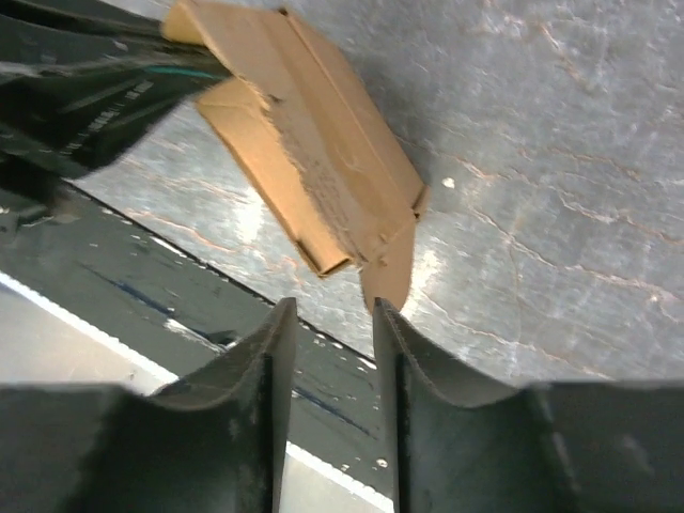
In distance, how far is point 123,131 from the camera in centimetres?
17.7

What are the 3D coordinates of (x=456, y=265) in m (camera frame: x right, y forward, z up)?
(0.083, 0.299, -0.006)

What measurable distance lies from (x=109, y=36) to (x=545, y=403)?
171mm

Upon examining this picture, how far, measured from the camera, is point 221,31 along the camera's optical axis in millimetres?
141

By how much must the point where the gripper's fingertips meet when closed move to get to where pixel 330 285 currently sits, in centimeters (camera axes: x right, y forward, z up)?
(-0.5, 17.5, -0.4)

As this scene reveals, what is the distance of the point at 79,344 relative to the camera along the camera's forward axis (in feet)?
1.298

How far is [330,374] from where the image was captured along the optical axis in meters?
0.349

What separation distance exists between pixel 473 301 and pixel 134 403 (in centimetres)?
29.1

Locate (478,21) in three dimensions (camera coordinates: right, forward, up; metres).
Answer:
(0.083, 0.250, 0.142)

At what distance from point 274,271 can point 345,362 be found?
0.095 m

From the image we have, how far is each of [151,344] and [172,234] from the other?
0.358ft

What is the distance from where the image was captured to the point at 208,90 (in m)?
0.188

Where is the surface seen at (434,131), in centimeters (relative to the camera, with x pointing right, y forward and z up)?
(6.2, 27.4, 8.2)

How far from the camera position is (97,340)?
389mm

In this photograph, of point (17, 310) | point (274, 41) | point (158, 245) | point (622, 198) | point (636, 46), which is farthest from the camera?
point (17, 310)

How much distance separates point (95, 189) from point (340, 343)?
238mm

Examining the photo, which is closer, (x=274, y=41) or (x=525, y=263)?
(x=274, y=41)

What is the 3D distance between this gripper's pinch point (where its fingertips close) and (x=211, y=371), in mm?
68

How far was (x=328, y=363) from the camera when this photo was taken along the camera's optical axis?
34.6cm

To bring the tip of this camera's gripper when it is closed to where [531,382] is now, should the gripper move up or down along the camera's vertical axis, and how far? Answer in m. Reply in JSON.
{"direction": "down", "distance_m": 0.076}

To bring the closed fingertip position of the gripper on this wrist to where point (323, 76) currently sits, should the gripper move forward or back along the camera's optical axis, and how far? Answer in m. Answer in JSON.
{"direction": "forward", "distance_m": 0.032}

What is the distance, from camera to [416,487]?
0.079m

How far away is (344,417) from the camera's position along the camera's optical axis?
0.358 metres

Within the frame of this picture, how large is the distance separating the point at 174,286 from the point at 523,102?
29.8 cm

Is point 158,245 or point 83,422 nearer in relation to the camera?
point 83,422

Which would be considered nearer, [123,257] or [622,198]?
[622,198]

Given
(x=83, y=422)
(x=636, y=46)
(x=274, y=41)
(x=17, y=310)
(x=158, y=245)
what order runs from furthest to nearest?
(x=17, y=310) → (x=158, y=245) → (x=636, y=46) → (x=274, y=41) → (x=83, y=422)
